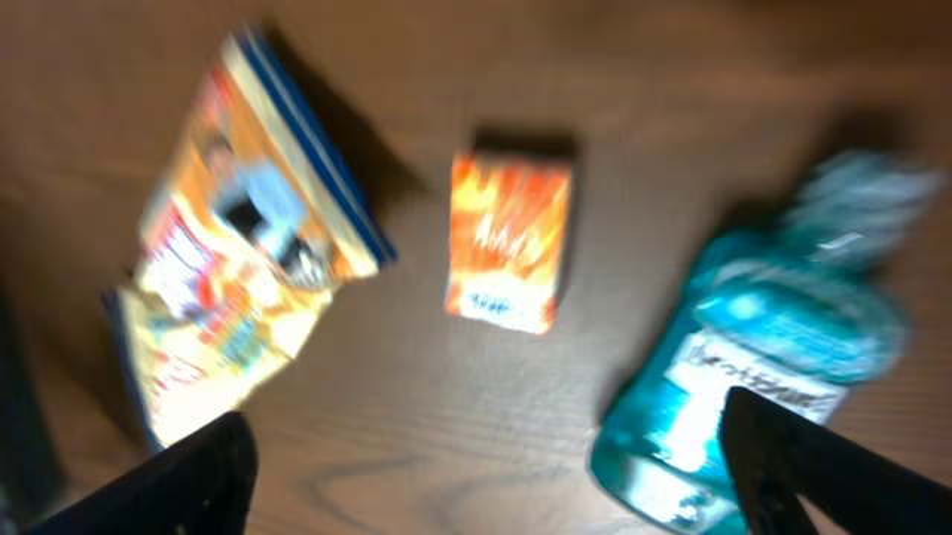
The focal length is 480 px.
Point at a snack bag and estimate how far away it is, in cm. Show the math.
Location: (510, 199)
Edge pixels: (497, 324), (514, 158)
Span in the image = sqrt((514 - 497)^2 + (324 - 158)^2) = 167 px
Actual span ≈ 7.4 cm
Depth = focal length * actual span / span in the image = 480 * 7.4 / 167 = 21.3 cm
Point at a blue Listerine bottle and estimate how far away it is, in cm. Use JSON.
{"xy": [784, 329], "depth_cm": 17.2}
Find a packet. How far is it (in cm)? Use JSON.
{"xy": [259, 232], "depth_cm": 21.5}
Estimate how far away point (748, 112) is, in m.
0.192
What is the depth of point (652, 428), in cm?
20.3
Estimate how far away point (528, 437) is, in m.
0.266
